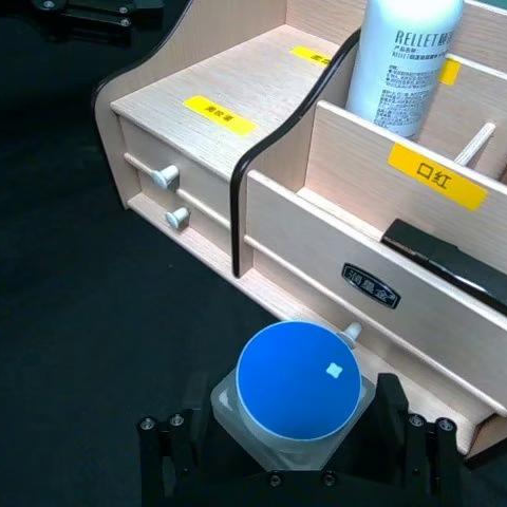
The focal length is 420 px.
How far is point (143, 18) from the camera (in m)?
0.27
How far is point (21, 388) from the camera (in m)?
0.22
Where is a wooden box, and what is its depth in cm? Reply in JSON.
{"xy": [282, 190], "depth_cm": 19.8}
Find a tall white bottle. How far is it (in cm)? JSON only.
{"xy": [407, 34], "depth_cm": 18.5}
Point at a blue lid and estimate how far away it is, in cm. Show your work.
Position in the image: (299, 377)
Edge pixels: (237, 380), (360, 380)
Size in the image = 360 − 237 = 123 px
Actual size ≈ 5.2 cm
Depth = focal length × actual size ÷ size in the image = 420 × 5.2 ÷ 123 = 17.8 cm
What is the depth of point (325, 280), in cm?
21.4
